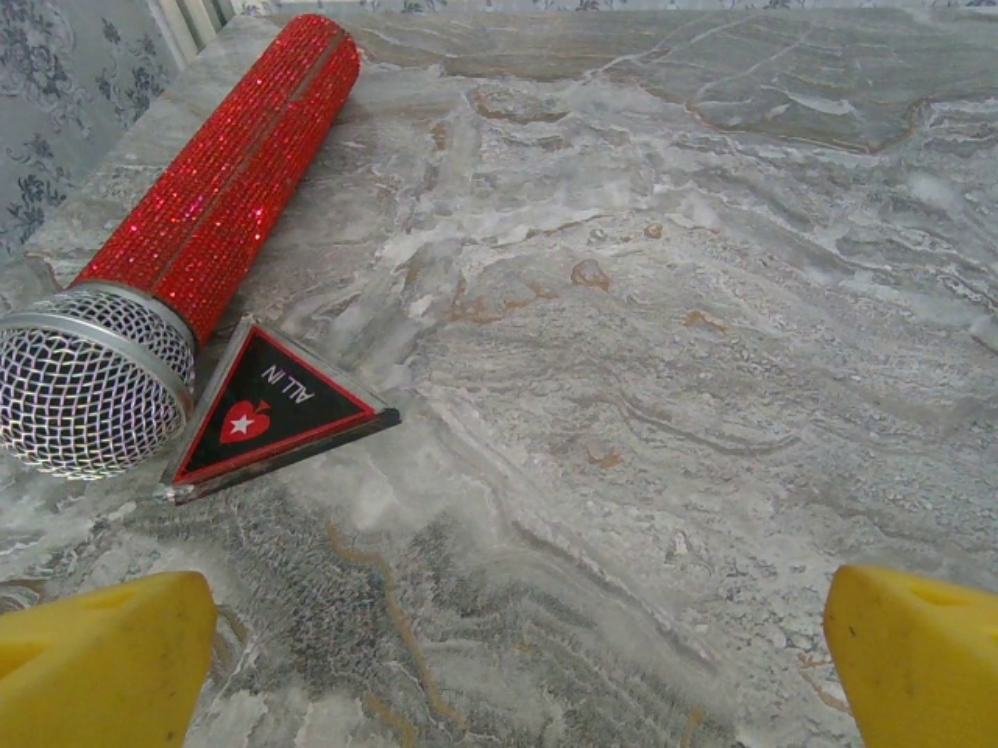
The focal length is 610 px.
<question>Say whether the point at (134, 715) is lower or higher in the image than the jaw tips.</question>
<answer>lower</answer>
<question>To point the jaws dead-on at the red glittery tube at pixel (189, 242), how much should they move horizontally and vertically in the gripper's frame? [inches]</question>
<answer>4.0 in left and 1.1 in up</answer>
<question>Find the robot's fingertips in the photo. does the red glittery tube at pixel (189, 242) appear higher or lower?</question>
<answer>higher</answer>
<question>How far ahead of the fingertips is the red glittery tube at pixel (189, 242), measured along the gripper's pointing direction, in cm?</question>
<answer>12.0 cm</answer>
